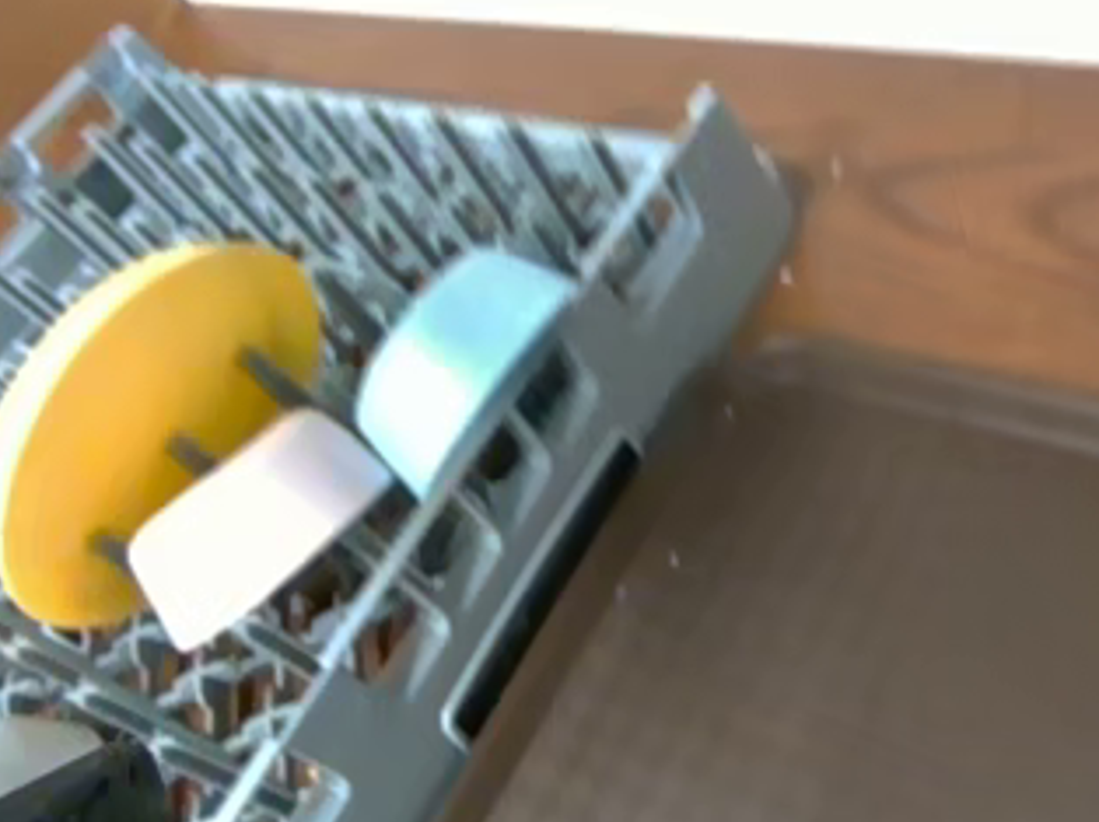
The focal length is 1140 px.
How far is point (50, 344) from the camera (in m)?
0.41
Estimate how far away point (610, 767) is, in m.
0.45
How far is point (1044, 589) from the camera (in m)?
0.44
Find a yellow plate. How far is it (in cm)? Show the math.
Position in the image: (131, 379)
Edges: (3, 586), (261, 250)
Apparent size = √((261 − 3)² + (586 − 250)²) = 424 px
Real size ≈ 16.6 cm
Distance from the camera = focal length × real size / apparent size = 1140 × 16.6 / 424 = 44.6 cm
